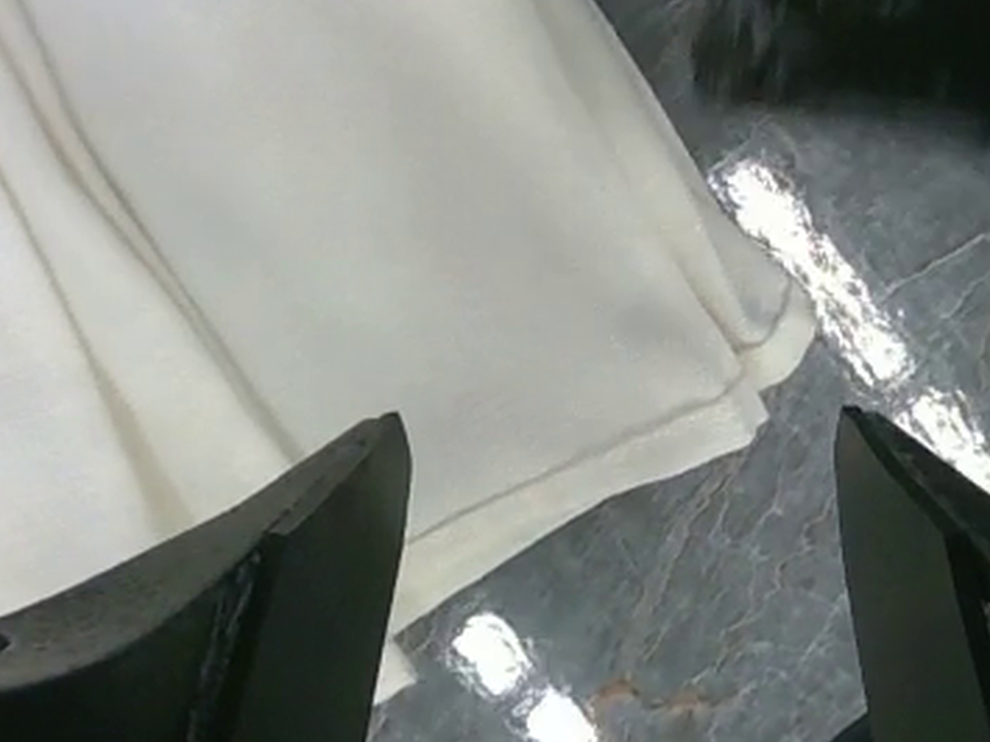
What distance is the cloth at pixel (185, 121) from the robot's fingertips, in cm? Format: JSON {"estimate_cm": 11.1}
